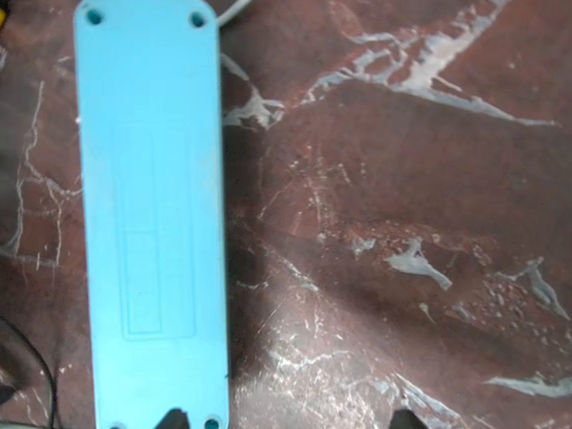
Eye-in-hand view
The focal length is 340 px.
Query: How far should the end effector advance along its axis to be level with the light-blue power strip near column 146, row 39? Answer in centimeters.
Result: 8.1 cm
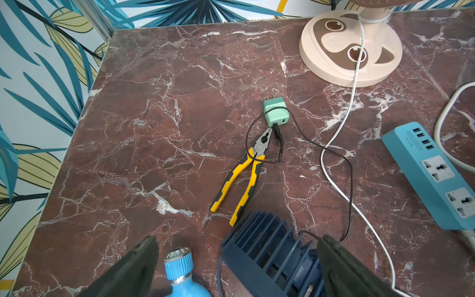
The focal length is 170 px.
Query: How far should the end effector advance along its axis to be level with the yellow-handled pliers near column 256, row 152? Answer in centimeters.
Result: 20.5 cm
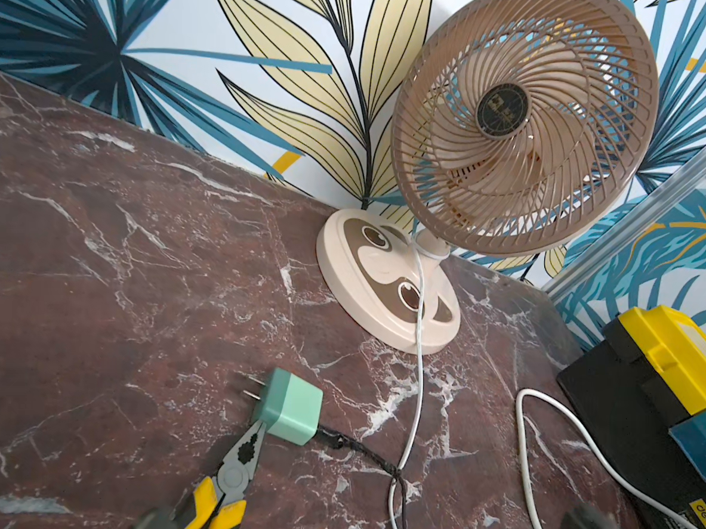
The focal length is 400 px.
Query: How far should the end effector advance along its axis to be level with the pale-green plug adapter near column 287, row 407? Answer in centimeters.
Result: 17.0 cm
